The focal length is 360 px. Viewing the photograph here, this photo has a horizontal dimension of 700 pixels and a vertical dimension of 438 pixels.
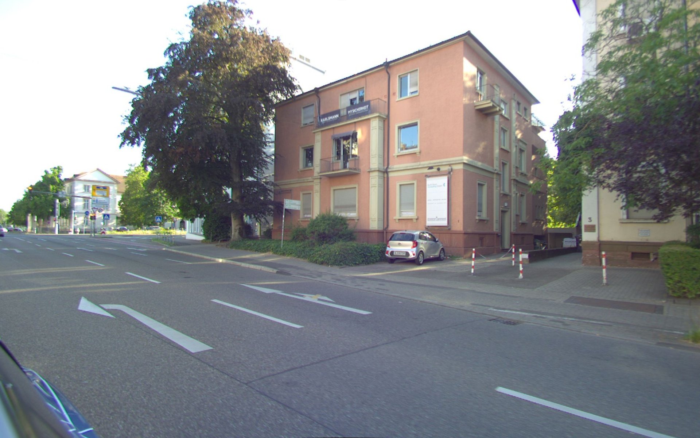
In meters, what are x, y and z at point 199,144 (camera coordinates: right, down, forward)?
(-8.26, -4.05, 20.73)

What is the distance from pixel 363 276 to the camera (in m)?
12.7

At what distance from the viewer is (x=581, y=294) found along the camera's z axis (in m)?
9.01

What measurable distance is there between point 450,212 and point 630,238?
7557 millimetres

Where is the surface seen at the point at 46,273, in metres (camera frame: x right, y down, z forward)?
(-9.46, 1.70, 11.55)

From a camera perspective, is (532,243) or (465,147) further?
(532,243)

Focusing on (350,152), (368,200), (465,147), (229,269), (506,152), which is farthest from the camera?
(350,152)

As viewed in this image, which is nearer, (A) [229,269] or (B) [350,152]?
(A) [229,269]

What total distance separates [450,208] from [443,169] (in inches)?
82.2

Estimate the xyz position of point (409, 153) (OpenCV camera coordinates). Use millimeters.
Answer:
(3761, -3622, 20989)

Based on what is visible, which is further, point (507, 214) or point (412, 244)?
point (507, 214)

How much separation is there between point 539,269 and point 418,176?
8.25m

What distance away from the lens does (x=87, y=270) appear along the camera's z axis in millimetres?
12717

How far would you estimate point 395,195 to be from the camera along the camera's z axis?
2170 cm

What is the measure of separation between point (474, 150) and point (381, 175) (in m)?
5.42

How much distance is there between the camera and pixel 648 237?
1390cm

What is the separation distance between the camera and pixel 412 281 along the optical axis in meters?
11.4

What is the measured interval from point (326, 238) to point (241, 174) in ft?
37.3

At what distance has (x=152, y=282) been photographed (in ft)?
32.9

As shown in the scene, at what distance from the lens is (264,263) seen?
16.8 metres

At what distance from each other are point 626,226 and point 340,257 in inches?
449

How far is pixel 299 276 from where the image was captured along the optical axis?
42.6 ft

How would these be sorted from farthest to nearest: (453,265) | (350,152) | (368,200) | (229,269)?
1. (350,152)
2. (368,200)
3. (453,265)
4. (229,269)
